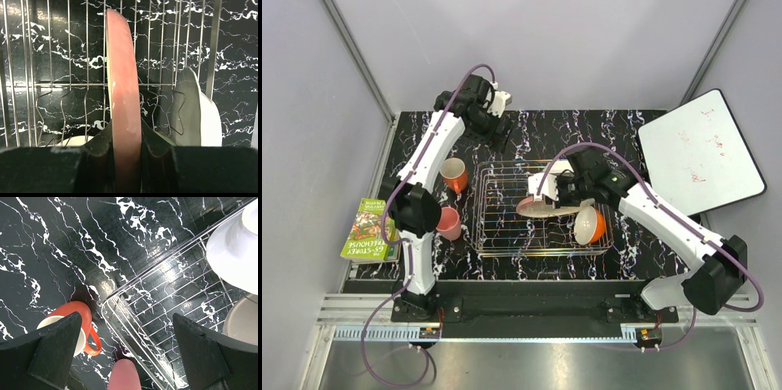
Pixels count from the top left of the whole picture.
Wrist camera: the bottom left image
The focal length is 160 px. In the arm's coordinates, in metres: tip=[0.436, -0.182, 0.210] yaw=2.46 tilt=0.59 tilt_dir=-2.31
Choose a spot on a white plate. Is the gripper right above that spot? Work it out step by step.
White plate: pixel (233, 249)
Spot straight below the gripper: (124, 279)
Gap right in the image ≈ 0.150 m
Gap up in the image ≈ 0.063 m
Image right, in the arm's axes = (cos(yaw), sin(yaw)) = (cos(2.46), sin(2.46)) = (-0.777, 0.630)
Image up, in the arm's axes = (-sin(yaw), cos(yaw)) = (-0.630, -0.777)
Move = gap right · image right + gap up · image up = 0.150 · (-0.777, 0.630) + 0.063 · (-0.630, -0.777) = (-0.156, 0.046) m
Target = tip + move = (0.436, -0.182) + (-0.156, 0.046) = (0.280, -0.136) m
Length of the move = √((-0.156)² + 0.046²) = 0.163 m
Lined up (within 0.02 m)? 0.163 ≥ 0.02, so no
